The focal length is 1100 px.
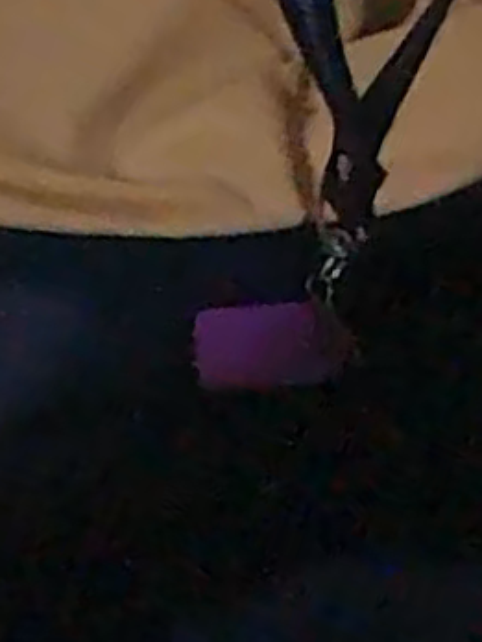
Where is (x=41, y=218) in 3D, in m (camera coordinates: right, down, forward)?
(-0.062, -0.032, 0.337)

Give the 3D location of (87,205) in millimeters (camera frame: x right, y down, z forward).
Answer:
(-47, -35, 330)

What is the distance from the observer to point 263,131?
320 millimetres

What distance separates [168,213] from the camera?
329mm

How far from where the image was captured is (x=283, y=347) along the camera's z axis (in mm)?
339

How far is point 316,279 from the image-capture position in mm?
341

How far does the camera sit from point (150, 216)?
330 mm

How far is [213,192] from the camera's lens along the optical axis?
326 millimetres

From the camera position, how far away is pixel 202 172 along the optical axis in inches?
12.72

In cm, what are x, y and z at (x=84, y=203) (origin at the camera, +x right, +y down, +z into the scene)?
(-4.8, -3.6, 33.0)

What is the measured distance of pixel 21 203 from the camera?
0.334m

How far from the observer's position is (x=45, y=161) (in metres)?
0.325
